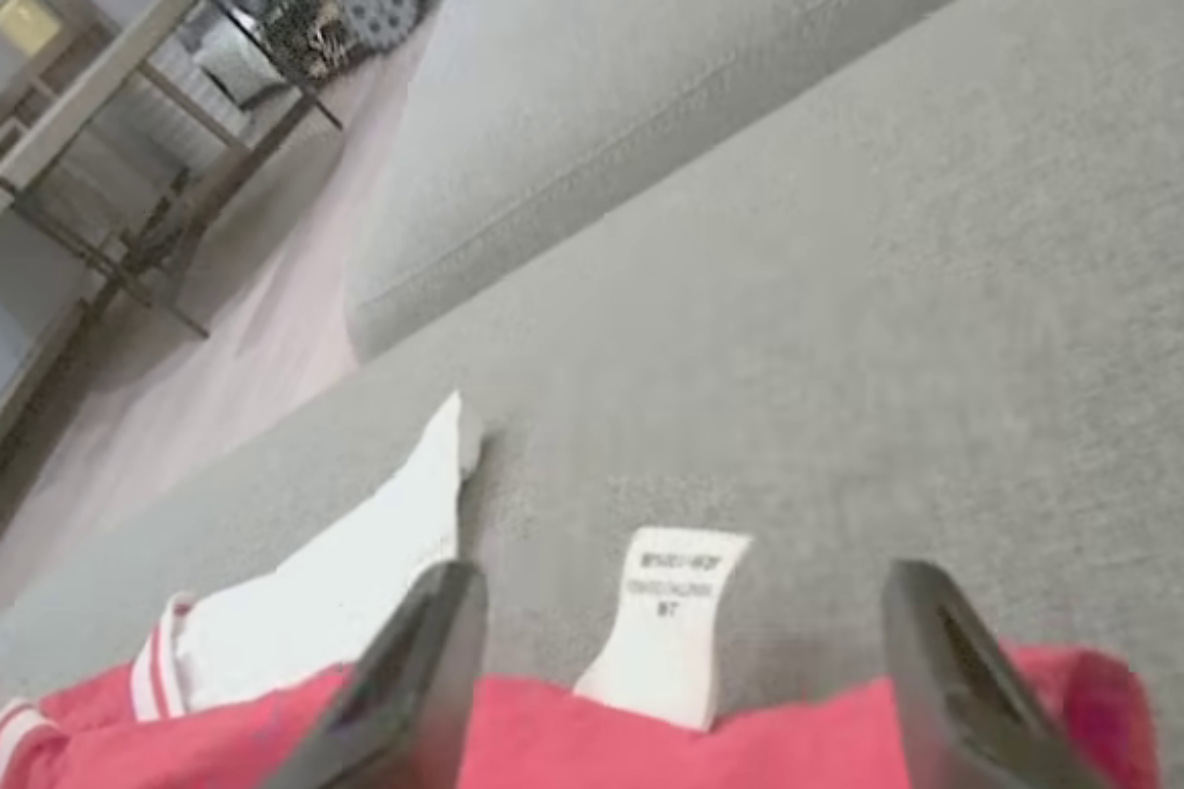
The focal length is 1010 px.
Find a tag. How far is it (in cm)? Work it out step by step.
Pixel: (672, 619)
Endpoints: (643, 714), (679, 527)
Span in pixels = sqrt((679 - 643)^2 + (714 - 527)^2) = 190 px
Real span: about 3.1 cm
Depth = focal length * real span / span in pixels = 1010 * 3.1 / 190 = 16.5 cm
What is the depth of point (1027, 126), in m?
0.222
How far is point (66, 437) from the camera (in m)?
2.332
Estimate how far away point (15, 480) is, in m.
2.397
